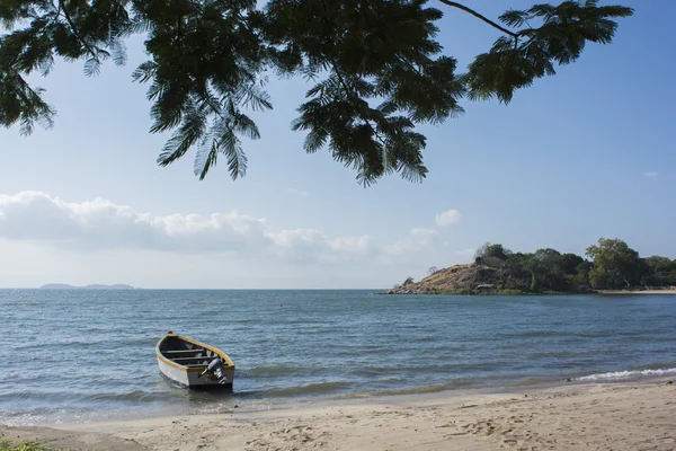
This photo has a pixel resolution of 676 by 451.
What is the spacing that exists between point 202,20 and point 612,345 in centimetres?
2561

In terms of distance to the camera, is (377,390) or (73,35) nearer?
(73,35)

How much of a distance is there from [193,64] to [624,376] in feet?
55.8

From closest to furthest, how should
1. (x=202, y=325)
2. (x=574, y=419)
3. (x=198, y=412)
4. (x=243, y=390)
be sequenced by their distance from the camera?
(x=574, y=419) < (x=198, y=412) < (x=243, y=390) < (x=202, y=325)

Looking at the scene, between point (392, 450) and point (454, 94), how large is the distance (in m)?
5.74

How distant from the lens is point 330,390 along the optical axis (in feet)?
44.2

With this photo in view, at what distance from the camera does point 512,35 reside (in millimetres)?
2418

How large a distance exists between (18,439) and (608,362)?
62.7 feet

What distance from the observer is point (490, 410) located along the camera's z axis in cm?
916

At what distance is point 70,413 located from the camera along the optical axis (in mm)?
11406

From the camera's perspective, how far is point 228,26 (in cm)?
249

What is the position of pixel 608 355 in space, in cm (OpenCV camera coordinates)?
(1163, 558, 1941)

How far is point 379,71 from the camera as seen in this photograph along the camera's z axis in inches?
84.7

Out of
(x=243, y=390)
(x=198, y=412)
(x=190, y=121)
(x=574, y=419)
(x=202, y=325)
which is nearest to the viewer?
(x=190, y=121)

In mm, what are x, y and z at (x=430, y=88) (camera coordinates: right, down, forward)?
(487, -717, 2369)

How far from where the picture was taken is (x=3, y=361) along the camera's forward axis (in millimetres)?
19094

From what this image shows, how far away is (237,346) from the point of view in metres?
23.4

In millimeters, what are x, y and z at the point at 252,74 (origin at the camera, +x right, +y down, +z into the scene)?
(-471, -833, 2506)

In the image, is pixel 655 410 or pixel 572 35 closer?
pixel 572 35

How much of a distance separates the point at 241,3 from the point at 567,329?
32490mm

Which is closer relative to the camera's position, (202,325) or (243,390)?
(243,390)

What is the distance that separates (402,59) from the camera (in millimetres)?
2291

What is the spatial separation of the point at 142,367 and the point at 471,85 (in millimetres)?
18464
